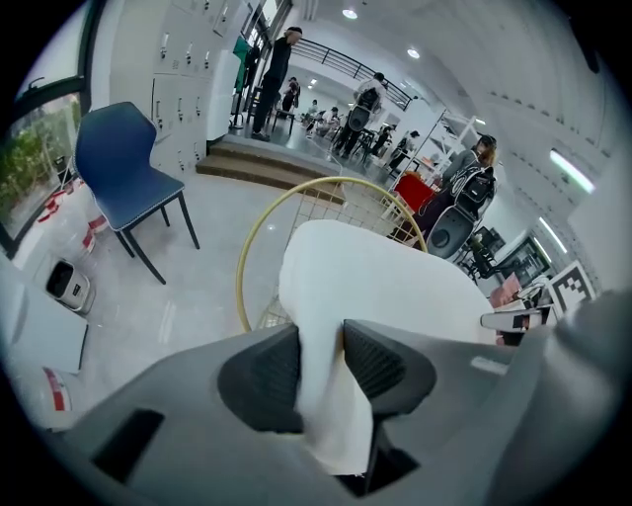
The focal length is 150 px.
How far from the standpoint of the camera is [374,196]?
2468 millimetres

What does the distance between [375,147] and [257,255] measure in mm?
6223

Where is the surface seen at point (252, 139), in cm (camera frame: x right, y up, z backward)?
(-87.2, 147.2, -159.5)

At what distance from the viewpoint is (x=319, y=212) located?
5.107 ft

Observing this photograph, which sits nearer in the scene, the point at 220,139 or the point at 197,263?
the point at 197,263

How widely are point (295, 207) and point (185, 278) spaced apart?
3.639 ft

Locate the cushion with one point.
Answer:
[380, 288]

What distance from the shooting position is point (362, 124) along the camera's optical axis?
82.51 inches

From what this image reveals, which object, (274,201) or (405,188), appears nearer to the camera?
(274,201)

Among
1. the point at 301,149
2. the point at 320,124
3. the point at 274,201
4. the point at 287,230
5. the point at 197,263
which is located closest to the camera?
the point at 197,263

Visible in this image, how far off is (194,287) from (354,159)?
11.024 ft

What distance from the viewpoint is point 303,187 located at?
33.2 cm

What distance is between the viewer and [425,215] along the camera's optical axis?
1.126 m

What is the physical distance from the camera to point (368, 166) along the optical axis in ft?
9.877

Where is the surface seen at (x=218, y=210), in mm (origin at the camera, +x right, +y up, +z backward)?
(-802, 337, -1046)

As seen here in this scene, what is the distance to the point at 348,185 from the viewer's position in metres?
2.289

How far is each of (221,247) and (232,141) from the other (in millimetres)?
1656

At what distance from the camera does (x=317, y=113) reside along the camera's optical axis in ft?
10.792
